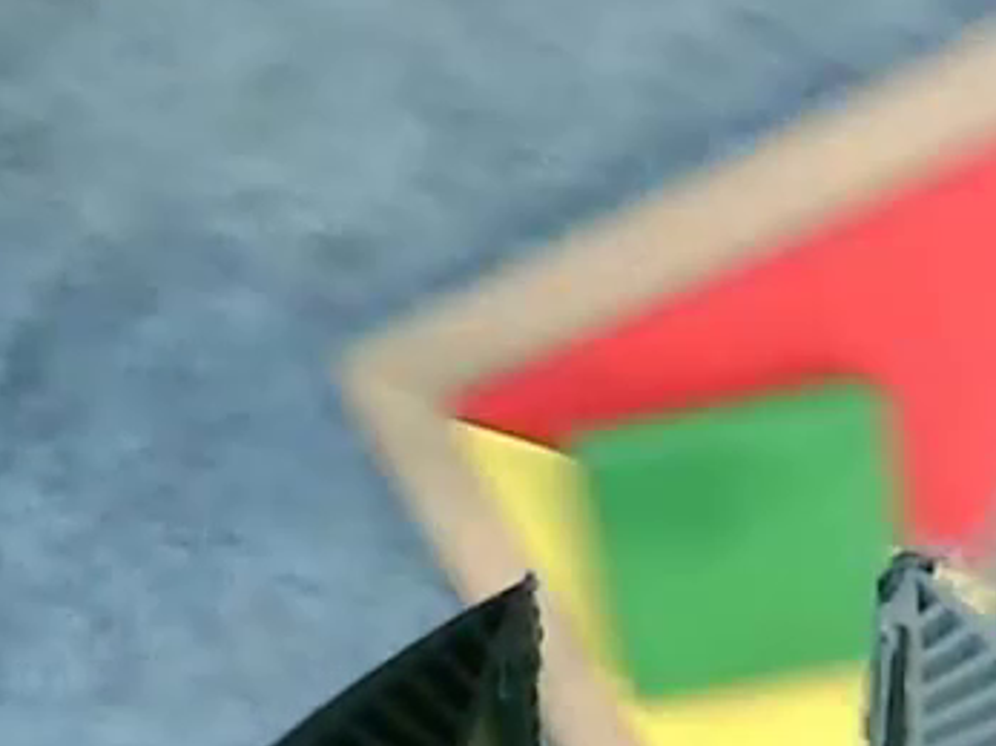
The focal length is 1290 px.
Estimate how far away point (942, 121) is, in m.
0.137
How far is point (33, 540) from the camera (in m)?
0.169
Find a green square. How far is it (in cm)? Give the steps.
Location: (741, 515)
Edge pixels: (603, 568), (893, 514)
Size in pixels = √((893 − 603)² + (568 − 514)²) = 295 px
Actual size ≈ 3.3 cm
Distance = focal length × actual size ÷ size in pixels = 1290 × 3.3 ÷ 295 = 14.4 cm
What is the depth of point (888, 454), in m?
0.142
